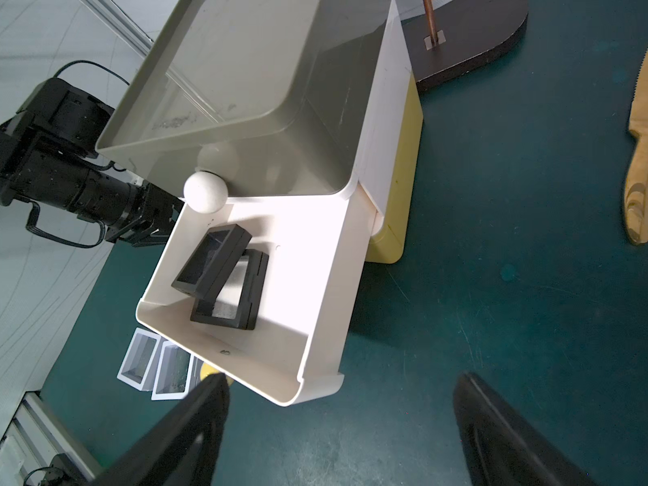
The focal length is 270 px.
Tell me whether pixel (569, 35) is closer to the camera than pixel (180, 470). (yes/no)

No.

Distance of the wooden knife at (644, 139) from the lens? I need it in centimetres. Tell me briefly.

Looking through the camera, the wooden knife at (644, 139) is about 23.4 cm away.

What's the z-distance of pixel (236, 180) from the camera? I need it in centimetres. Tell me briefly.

The range from the camera to pixel (236, 180) is 19.9 cm.

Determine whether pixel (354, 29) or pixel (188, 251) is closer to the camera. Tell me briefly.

Looking at pixel (354, 29) and pixel (188, 251), what sits nearer the lens is pixel (354, 29).

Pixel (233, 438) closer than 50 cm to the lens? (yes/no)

Yes.

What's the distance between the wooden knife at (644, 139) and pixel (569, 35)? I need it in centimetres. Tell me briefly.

The straight-line distance between the wooden knife at (644, 139) and pixel (569, 35) is 15.7 cm.

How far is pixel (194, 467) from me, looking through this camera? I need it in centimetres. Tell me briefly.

The z-distance from the camera to pixel (194, 467) is 8.2 cm.

